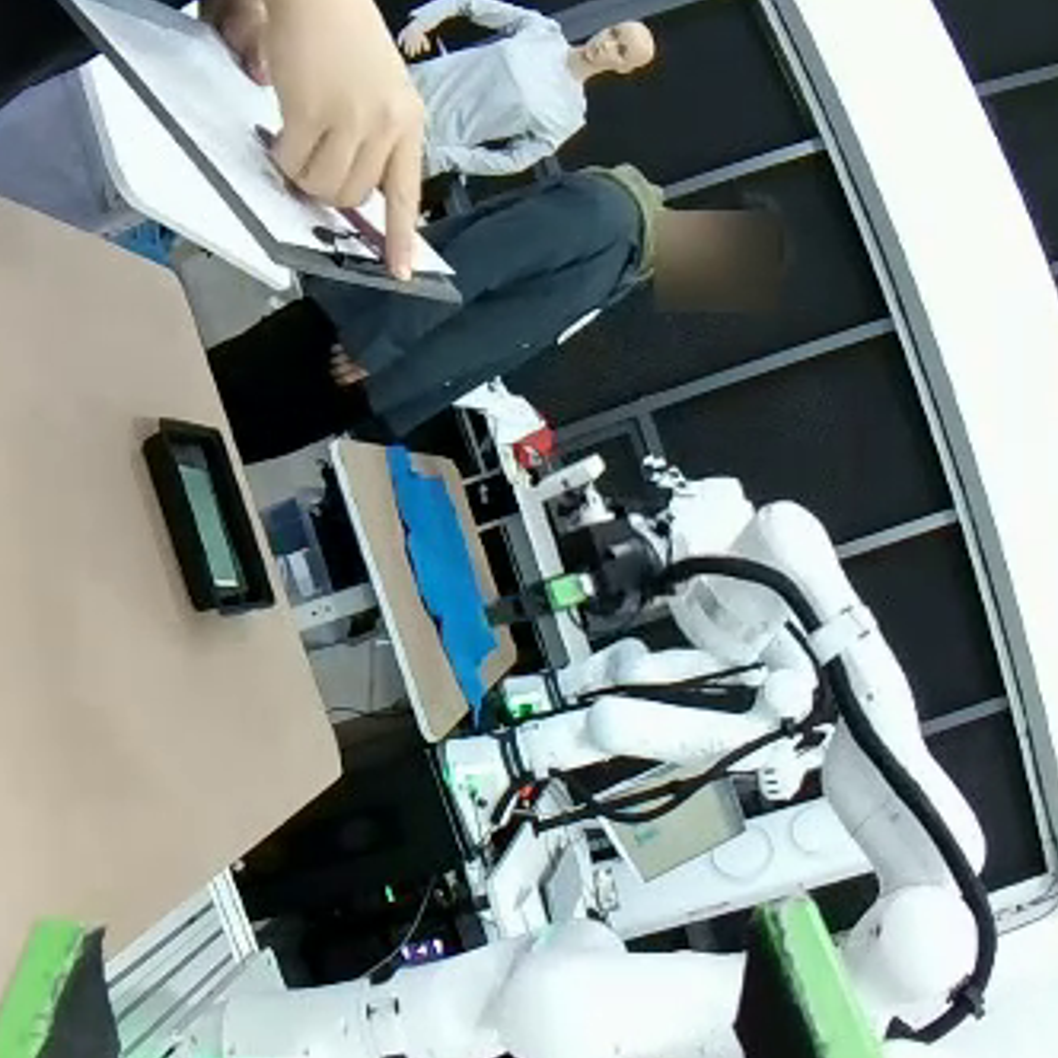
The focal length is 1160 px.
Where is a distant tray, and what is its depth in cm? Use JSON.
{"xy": [180, 514], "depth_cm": 101.7}
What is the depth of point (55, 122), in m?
2.494
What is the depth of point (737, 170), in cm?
459.7
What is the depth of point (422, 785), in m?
2.127
